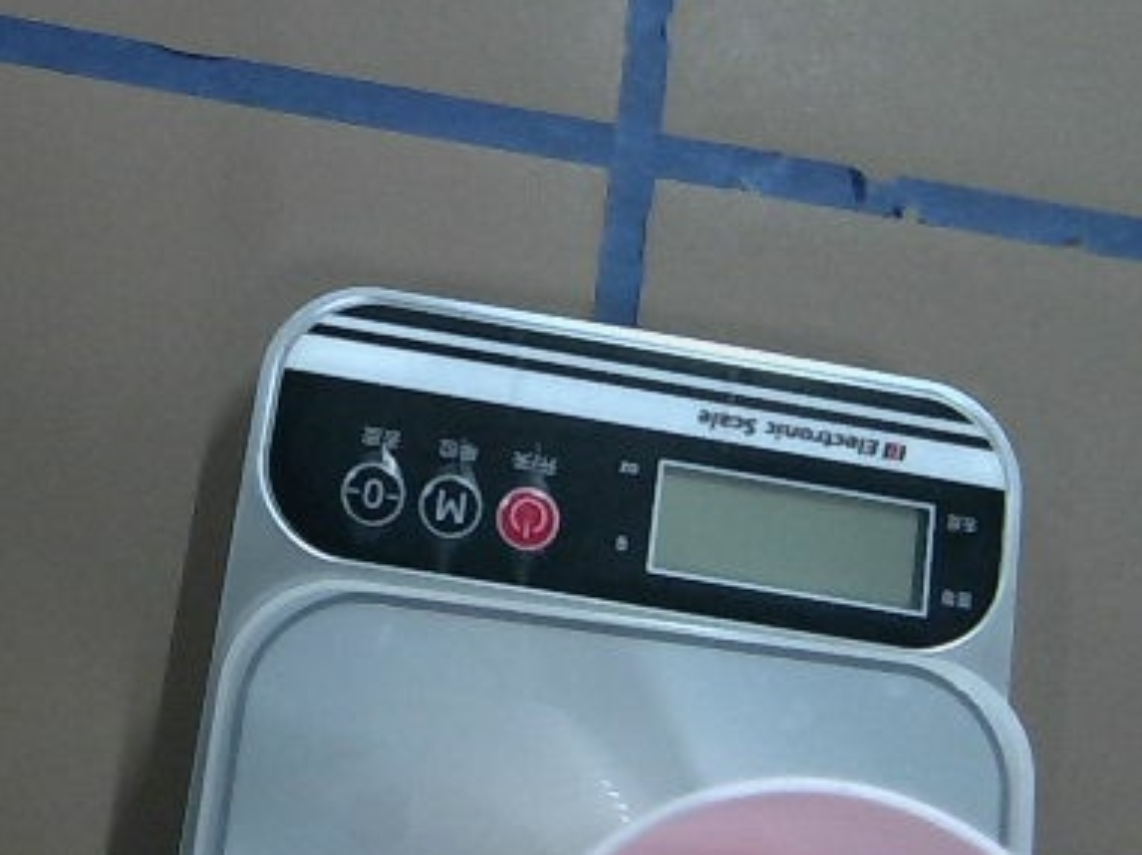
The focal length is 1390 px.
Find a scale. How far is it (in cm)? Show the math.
Location: (569, 578)
Endpoints: (212, 679), (1029, 812)
Size in pixels = sqrt((1029 - 212)**2 + (812 - 679)**2) = 828 px
Physical size ~ 14.6 cm
Distance from the camera = focal length * physical size / size in pixels = 1390 * 14.6 / 828 = 24.5 cm
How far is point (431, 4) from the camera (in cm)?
29.5
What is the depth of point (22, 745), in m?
0.263
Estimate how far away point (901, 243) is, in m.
0.297
